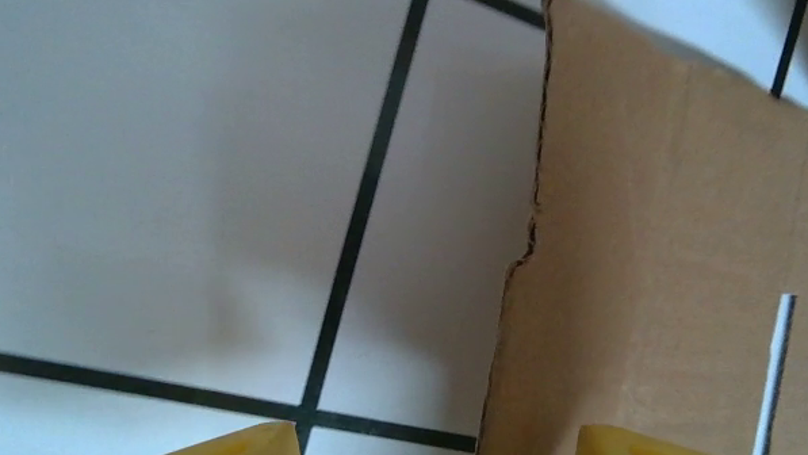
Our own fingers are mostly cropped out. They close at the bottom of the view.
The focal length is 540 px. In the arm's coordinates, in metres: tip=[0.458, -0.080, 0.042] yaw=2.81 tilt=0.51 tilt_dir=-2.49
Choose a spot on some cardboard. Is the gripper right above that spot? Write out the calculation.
Cardboard: pixel (697, 198)
Going straight down, the gripper lands at: (397, 400)
Offset right in the picture ~ 0.080 m
Offset up in the picture ~ 0.048 m
Picture right, in the arm's axes = (cos(yaw), sin(yaw)) = (cos(2.81), sin(2.81)) = (-0.946, 0.326)
Picture up, in the arm's axes = (-sin(yaw), cos(yaw)) = (-0.326, -0.946)
Move = offset right * picture right + offset up * picture up = 0.080 * (-0.946, 0.326) + 0.048 * (-0.326, -0.946) = (-0.091, -0.019) m
Target = tip + move = (0.458, -0.080) + (-0.091, -0.019) = (0.367, -0.099) m
Length of the move = sqrt((-0.091)**2 + (-0.019)**2) = 0.093 m
Lined up (within 0.02 m)? 0.093 >= 0.02, so no
